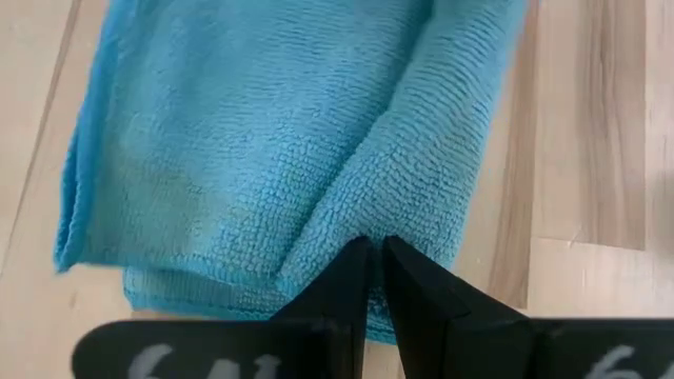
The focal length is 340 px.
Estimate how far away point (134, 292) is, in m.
0.11
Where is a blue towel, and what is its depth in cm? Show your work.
Pixel: (281, 130)
Edge pixels: (67, 159), (480, 159)
Apparent size = 480 - 67 = 413 px
Actual size ≈ 13.2 cm
Distance = focal length × actual size / apparent size = 340 × 13.2 / 413 = 10.9 cm
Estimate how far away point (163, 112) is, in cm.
11.2
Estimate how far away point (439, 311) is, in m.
0.06
